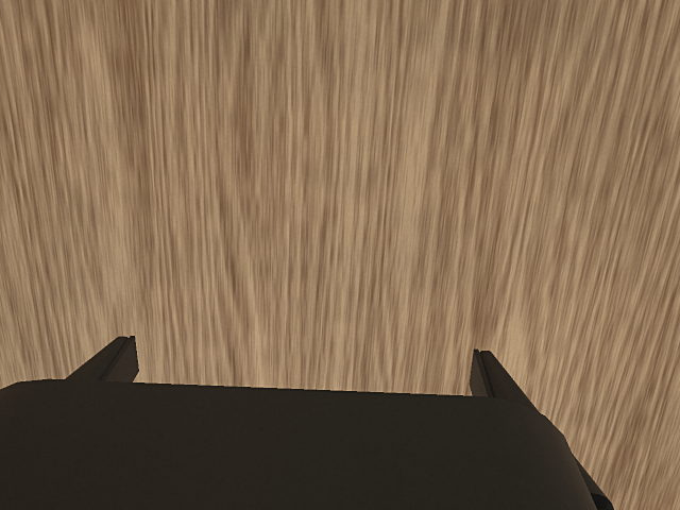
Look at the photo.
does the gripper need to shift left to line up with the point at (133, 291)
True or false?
True.
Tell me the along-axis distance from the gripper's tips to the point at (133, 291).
About 6.8 centimetres, forward only.
